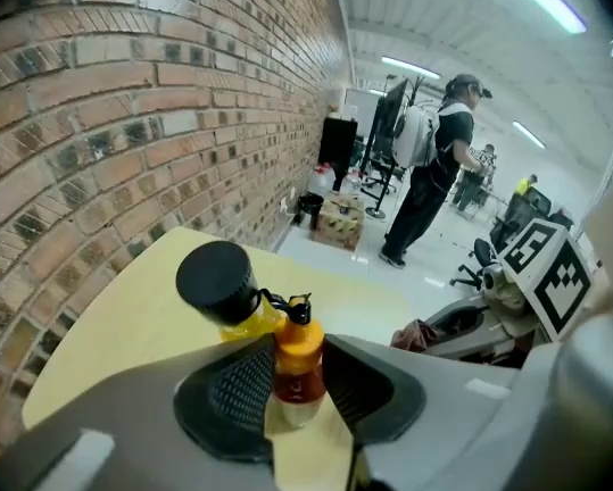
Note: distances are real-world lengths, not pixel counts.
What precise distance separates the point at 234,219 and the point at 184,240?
0.36 m

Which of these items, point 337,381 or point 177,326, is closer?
point 337,381

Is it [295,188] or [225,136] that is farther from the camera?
[295,188]

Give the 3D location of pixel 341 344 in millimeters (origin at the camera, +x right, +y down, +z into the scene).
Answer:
(19, 52, 81)

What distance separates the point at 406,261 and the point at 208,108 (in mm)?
1843

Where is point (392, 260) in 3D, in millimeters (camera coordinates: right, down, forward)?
(813, 139, 1531)

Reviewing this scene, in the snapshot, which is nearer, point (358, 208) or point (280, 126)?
point (280, 126)

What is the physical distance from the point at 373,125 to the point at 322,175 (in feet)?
4.27

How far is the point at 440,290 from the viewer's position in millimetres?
1351

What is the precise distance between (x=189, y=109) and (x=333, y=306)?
1.898 ft

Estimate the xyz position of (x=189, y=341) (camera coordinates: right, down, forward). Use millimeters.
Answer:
(-175, 144, 204)

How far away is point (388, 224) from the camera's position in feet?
6.92

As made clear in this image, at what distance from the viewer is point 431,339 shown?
0.464ft

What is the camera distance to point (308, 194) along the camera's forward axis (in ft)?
5.66

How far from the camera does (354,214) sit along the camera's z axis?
1524 millimetres

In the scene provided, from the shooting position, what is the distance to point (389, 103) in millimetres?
1674

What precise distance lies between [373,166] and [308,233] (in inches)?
80.00

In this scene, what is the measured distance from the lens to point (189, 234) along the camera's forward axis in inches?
15.33

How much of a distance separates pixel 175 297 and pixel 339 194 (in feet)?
5.90

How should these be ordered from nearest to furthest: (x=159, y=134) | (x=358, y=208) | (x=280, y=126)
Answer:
(x=159, y=134), (x=280, y=126), (x=358, y=208)

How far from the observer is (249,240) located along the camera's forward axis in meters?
0.91

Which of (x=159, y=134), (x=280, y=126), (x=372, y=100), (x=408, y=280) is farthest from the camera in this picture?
(x=372, y=100)

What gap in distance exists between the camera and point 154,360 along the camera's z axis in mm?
167
